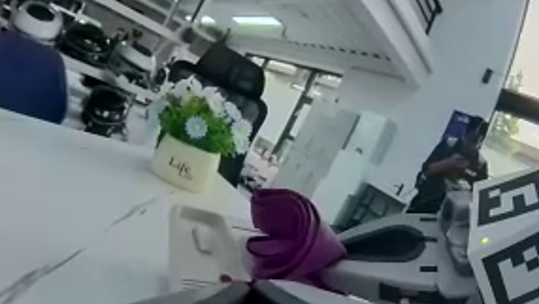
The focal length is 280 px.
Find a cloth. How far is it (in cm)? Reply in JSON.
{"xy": [293, 235], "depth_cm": 22.6}
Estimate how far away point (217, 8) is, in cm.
485.4
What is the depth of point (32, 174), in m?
0.306
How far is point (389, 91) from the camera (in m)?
3.983
